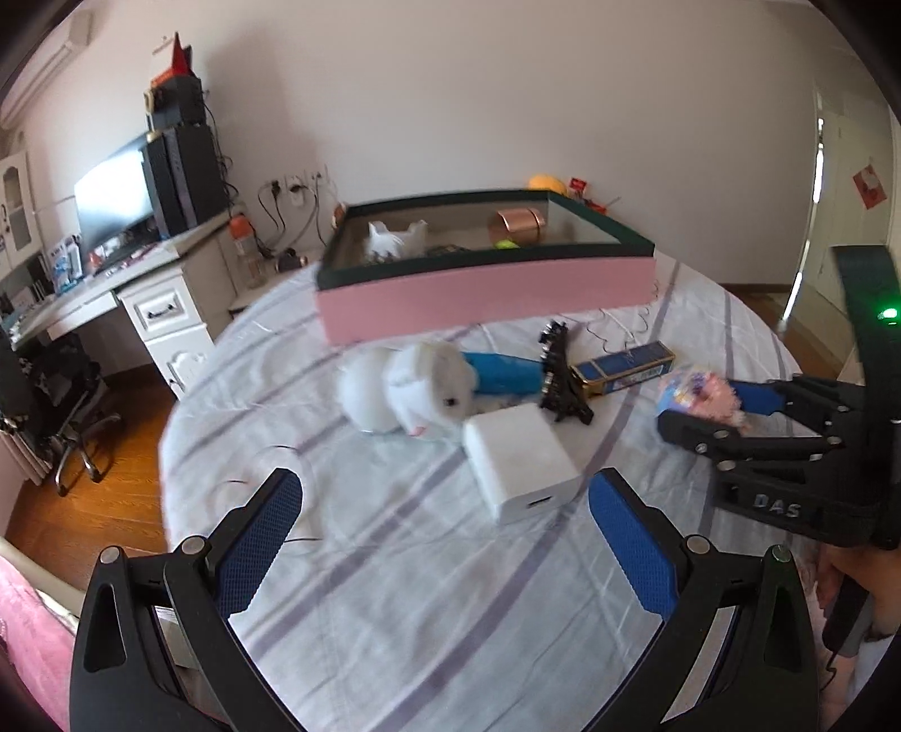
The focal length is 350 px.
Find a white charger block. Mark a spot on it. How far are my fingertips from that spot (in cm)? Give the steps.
Where the fingertips would meet: at (441, 461), depth ≈ 13.1 cm
White charger block: at (523, 471), depth ≈ 13.8 cm
Ahead = object depth - fingertip depth = 13.8 - 13.1 = 0.7 cm
Right of the fingertips ≈ 3.4 cm
Down from the fingertips ≈ 0.7 cm
Straight-line distance = √(ahead² + right² + down²) = √(0.7² + 3.4² + 0.7²) = 3.5 cm
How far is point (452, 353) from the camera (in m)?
0.172
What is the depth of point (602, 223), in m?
0.318
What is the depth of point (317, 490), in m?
0.156
